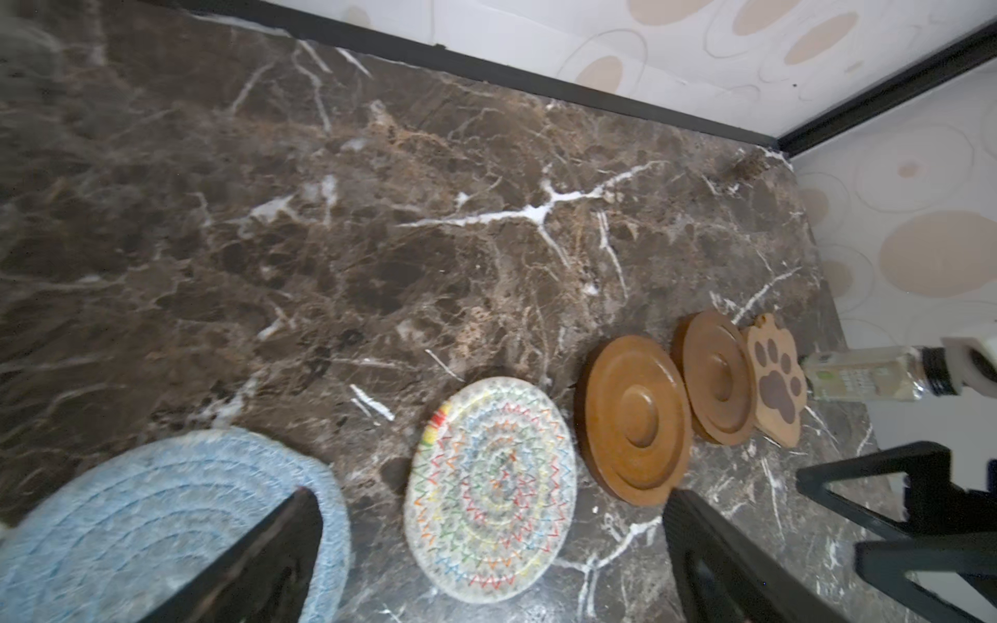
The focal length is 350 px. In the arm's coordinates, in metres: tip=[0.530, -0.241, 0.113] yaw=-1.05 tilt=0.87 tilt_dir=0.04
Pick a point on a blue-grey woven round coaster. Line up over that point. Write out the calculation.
Blue-grey woven round coaster: pixel (161, 518)
Where the gripper would land: (399, 471)
Offset right in the picture ≈ -0.087 m
Offset up in the picture ≈ -0.009 m
Picture right, in the arm's axes = (cos(yaw), sin(yaw)) = (cos(-1.05), sin(-1.05)) = (0.498, -0.867)
Picture up, in the arm's axes = (-sin(yaw), cos(yaw)) = (0.867, 0.498)
Move = offset right × picture right + offset up × picture up = -0.087 × (0.498, -0.867) + (-0.009) × (0.867, 0.498) = (-0.051, 0.071) m
Goal = tip + move = (0.530, -0.241) + (-0.051, 0.071) = (0.479, -0.170) m
Distance to move = √((-0.051)² + 0.071²) = 0.087 m
Lined up before moving (within 0.02 m)? 0.087 ≥ 0.02, so no
